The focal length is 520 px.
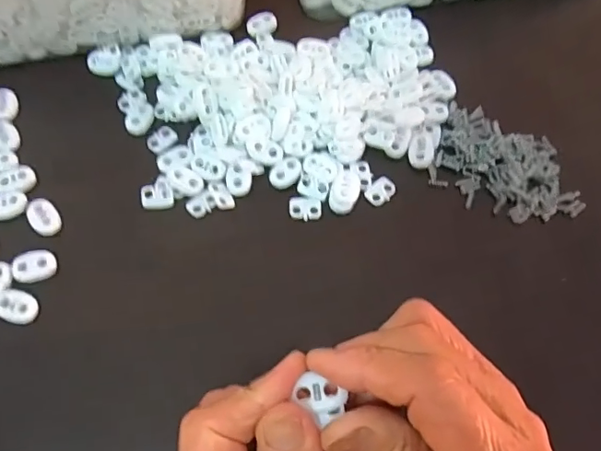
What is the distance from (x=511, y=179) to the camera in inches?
12.57

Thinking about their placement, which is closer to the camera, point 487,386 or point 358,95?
point 487,386

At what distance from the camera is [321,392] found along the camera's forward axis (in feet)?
0.632

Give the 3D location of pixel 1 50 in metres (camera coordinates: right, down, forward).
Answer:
(-0.198, -0.116, 0.344)

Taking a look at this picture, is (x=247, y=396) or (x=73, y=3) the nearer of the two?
(x=247, y=396)

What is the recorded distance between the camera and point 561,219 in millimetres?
315

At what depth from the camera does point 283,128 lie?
321 millimetres

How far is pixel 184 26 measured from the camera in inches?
14.08

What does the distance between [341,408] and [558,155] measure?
0.230m

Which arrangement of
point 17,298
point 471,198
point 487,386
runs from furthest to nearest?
point 471,198 → point 17,298 → point 487,386

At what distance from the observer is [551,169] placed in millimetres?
325

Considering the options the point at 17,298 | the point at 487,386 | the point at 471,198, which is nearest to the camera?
the point at 487,386

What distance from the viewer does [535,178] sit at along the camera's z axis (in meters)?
0.322

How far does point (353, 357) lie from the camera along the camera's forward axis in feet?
0.607

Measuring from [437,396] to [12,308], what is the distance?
0.725ft

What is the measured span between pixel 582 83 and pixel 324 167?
198mm

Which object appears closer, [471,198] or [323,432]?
[323,432]

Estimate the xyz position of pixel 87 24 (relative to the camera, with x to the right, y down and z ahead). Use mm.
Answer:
(-140, -132, 340)

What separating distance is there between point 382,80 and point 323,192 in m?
0.091

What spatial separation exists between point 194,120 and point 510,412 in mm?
248

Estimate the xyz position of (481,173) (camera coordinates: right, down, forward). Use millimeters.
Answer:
(111, -32, 322)

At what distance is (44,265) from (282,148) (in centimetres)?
15.0

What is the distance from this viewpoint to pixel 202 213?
0.306 meters
